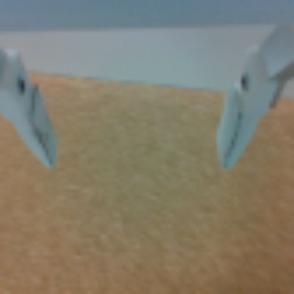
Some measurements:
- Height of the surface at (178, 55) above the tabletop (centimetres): 2.7
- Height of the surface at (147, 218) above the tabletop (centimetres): 0.0
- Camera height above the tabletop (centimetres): 35.1
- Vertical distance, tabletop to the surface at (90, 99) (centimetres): 0.0
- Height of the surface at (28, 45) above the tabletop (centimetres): 2.6
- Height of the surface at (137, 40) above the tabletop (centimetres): 4.1
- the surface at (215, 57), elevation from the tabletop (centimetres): 2.7
